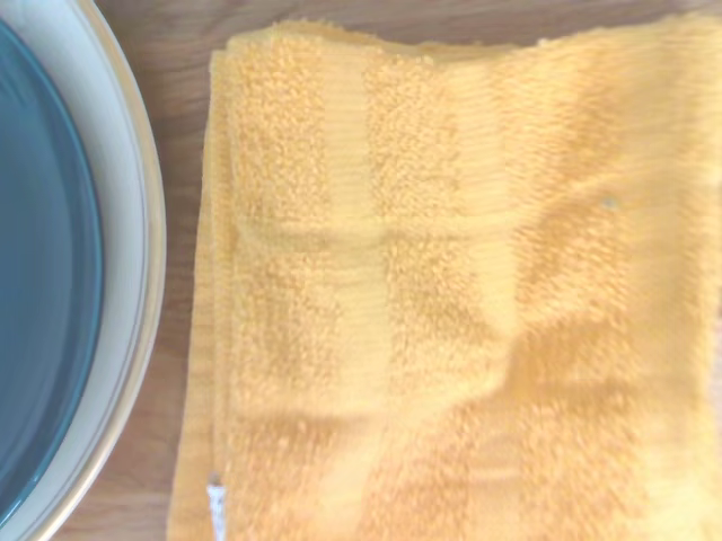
What is the depth value of the towel located at (451, 304)? Use centimetres.
=> 19.1
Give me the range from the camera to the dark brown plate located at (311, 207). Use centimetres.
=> No dark brown plate visible
